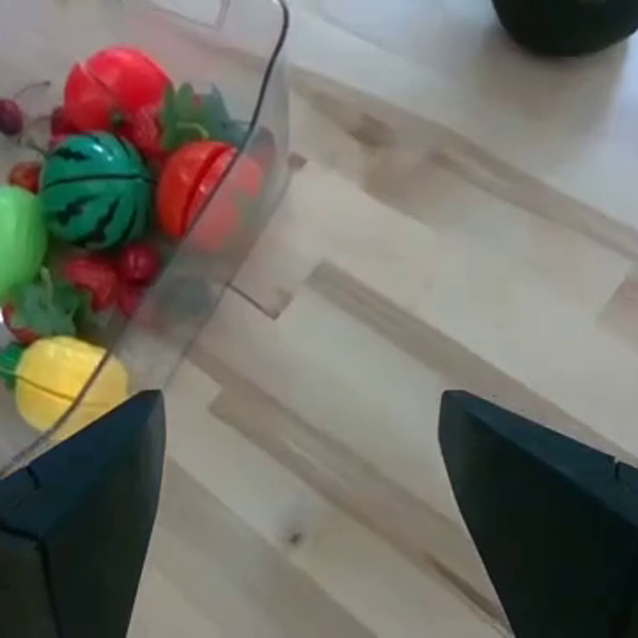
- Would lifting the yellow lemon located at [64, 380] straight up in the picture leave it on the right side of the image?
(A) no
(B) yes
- A
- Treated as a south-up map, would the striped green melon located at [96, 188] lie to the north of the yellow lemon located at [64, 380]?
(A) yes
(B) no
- B
